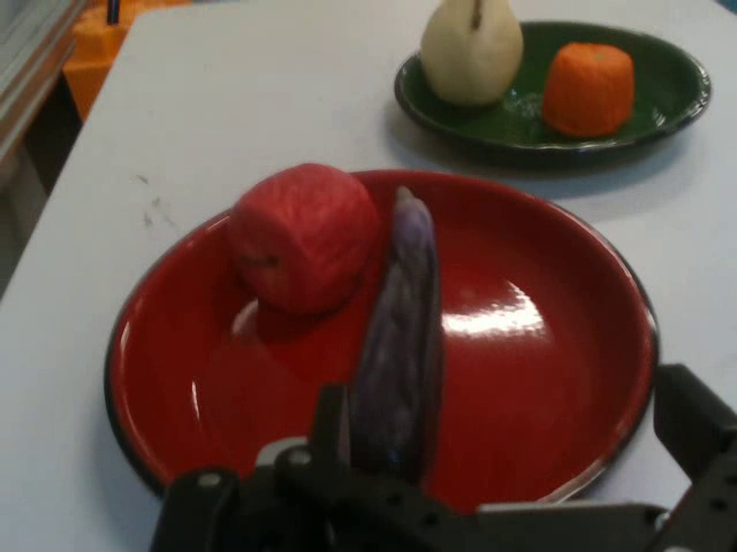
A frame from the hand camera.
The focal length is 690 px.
**Question:** Is the eggplant at (x=400, y=344) less than 100 millimeters out from the lens? (yes/no)
**Answer:** no

**Question:** Checking: how far is the point at (x=342, y=190) from my camera right now?
**Answer:** Looks like 349 millimeters.

**Question:** Estimate how far from the lens the point at (x=652, y=130) is.
**Answer:** About 439 millimeters.

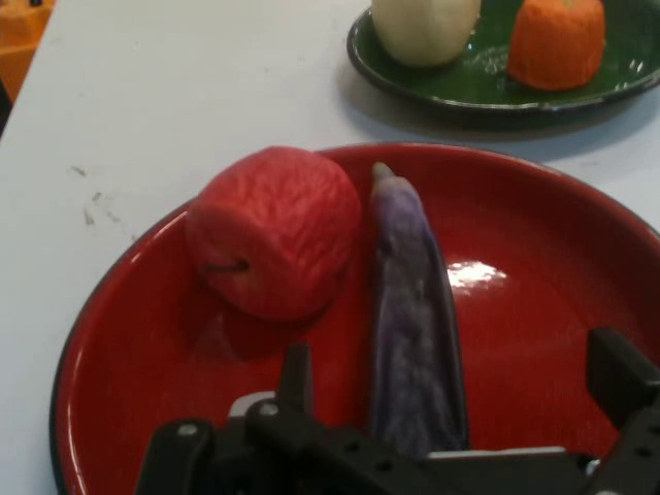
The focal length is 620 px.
**Question:** Is the point at (x=424, y=364) less than 300 millimeters out from the lens? (yes/no)
**Answer:** yes

**Question:** Checking: how far is the purple eggplant at (x=413, y=321) from my camera right now?
**Answer:** Looks like 229 millimeters.

**Question:** Estimate how far from the lens the point at (x=446, y=308) is.
**Answer:** About 233 millimeters.

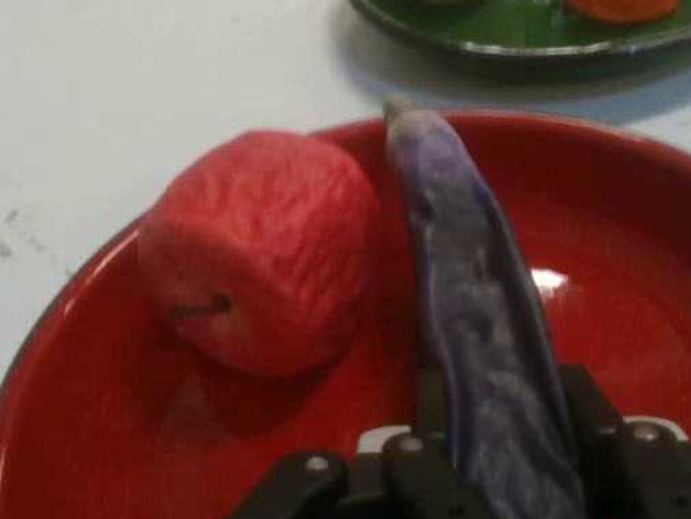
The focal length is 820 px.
**Question:** Is the apple at (x=261, y=250) less than 90 millimeters out from the lens? (yes/no)
**Answer:** no

**Question:** Checking: how far is the point at (x=574, y=450) from my camera right now?
**Answer:** Looks like 159 millimeters.

**Question:** Estimate how far from the lens the point at (x=60, y=49) is.
**Answer:** About 467 millimeters.

